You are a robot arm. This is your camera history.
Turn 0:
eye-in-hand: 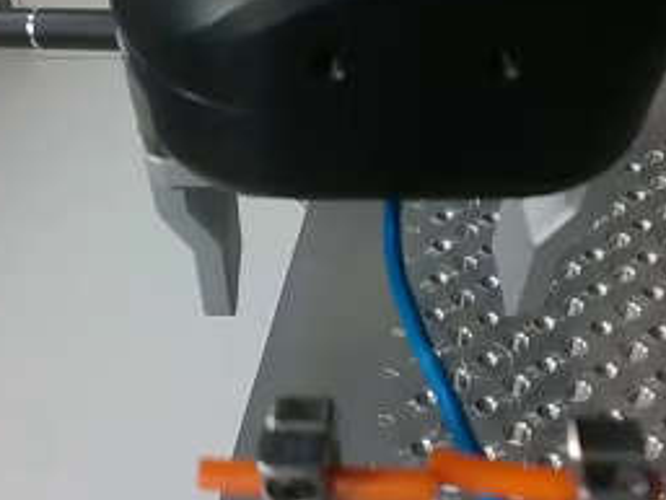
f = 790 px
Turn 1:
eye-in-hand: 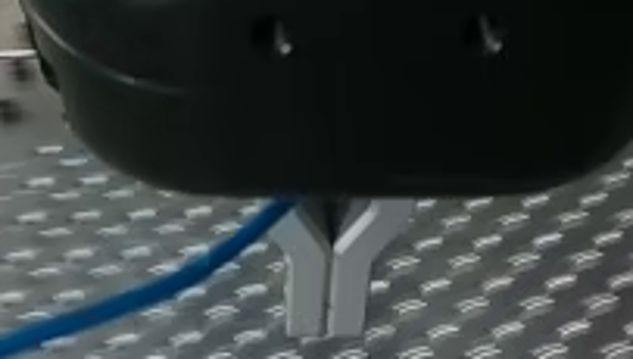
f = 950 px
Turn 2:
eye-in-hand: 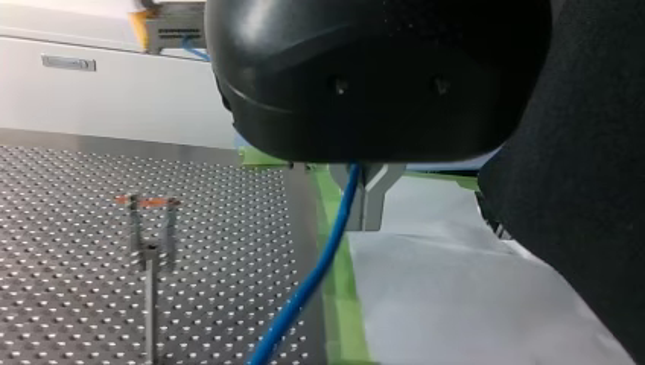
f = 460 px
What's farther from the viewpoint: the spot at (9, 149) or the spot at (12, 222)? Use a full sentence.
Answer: Comparing how far the spot at (9, 149) and the spot at (12, 222) are from the camera, the farther is the spot at (9, 149).
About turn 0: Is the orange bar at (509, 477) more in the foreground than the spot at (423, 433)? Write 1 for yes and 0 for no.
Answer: 1
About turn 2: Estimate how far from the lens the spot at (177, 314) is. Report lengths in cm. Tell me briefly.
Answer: The depth of the spot at (177, 314) is 44.7 centimeters.
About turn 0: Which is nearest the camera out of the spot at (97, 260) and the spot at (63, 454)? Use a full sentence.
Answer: Depth-wise, of the spot at (97, 260) and the spot at (63, 454), the nearer is the spot at (63, 454).
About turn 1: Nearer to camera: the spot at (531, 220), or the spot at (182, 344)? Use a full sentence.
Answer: Between the spot at (531, 220) and the spot at (182, 344), the lens is nearest to the spot at (182, 344).
